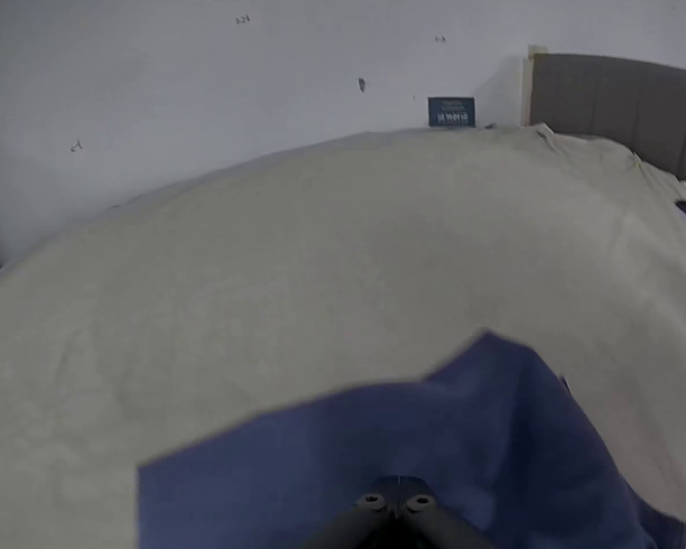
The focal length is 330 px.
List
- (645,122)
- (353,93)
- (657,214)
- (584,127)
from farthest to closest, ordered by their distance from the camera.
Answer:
(353,93)
(584,127)
(645,122)
(657,214)

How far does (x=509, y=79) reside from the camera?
99.5cm

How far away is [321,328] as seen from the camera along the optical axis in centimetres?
24.7

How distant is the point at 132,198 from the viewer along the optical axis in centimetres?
96.9

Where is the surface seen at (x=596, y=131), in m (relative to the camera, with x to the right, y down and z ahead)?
(0.666, -0.443, 0.678)

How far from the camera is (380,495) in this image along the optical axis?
3.24 inches

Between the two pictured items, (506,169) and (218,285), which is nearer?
(218,285)

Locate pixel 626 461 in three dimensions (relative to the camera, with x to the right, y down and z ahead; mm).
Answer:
(160, 101, 115)

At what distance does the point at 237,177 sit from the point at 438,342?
2.150 ft

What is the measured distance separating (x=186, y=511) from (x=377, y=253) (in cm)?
27.0

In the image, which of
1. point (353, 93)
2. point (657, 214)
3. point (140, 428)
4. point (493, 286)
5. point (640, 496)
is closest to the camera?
point (640, 496)

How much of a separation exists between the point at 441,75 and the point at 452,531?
1.23 m

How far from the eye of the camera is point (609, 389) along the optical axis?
0.16 m

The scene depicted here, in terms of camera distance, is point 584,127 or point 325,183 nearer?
point 325,183

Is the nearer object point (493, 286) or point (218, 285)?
point (493, 286)

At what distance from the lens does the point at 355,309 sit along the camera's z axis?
25.9cm

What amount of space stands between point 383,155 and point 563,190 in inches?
14.90

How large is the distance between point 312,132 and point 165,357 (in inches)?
37.33

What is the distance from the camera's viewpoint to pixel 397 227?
1.210 ft

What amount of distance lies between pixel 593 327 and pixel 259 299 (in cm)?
28.4

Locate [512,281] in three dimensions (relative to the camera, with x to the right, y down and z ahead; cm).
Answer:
(14.9, 0.2, 26.4)

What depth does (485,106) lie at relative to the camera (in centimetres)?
104.6

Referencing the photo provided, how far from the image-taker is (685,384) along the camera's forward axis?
0.14 m
